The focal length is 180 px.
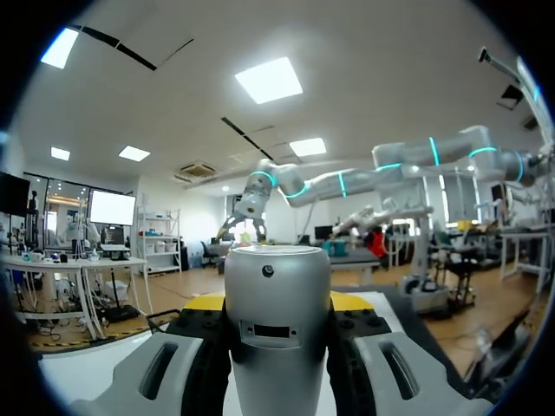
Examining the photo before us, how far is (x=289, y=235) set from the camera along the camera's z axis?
5.33 metres

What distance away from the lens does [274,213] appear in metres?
5.50

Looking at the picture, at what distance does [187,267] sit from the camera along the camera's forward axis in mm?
4782

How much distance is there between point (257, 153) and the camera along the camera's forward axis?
141.09 inches

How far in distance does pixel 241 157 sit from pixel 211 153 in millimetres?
658

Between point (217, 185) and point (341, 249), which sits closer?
point (341, 249)

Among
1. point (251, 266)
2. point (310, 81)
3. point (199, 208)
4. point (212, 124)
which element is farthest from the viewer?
point (199, 208)

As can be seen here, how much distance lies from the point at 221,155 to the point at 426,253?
3843 mm

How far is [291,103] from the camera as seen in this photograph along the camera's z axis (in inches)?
81.73

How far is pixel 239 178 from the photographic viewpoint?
4.62 metres

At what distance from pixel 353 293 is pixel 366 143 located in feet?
10.65

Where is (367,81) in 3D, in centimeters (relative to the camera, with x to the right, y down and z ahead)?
(99.6, -154.7, 155.6)

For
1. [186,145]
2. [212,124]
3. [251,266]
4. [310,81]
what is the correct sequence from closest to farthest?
[251,266], [310,81], [212,124], [186,145]

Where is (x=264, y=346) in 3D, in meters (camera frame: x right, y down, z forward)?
(-0.008, 0.062, 0.070)

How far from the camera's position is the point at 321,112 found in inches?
89.03

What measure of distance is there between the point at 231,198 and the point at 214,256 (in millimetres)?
1981

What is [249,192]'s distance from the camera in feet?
2.06

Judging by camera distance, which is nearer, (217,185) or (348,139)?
(348,139)

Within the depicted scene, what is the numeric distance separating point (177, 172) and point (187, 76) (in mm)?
3145

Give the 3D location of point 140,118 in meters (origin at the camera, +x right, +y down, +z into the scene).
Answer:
(-2.032, -1.381, 1.771)

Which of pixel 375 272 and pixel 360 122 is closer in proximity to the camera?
pixel 360 122

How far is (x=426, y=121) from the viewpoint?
2.02 m

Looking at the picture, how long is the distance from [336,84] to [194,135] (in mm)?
2289
